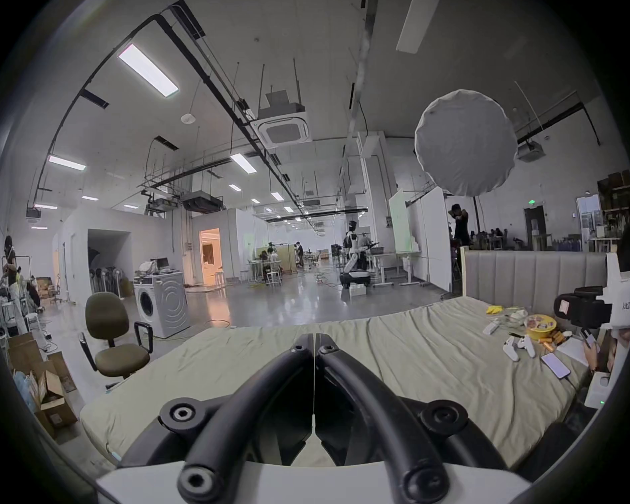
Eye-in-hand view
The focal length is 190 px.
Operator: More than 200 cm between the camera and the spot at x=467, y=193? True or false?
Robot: false
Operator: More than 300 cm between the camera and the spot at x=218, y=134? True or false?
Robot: true
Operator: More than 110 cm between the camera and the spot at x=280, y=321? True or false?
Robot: true
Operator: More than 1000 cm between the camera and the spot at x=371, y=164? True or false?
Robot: false
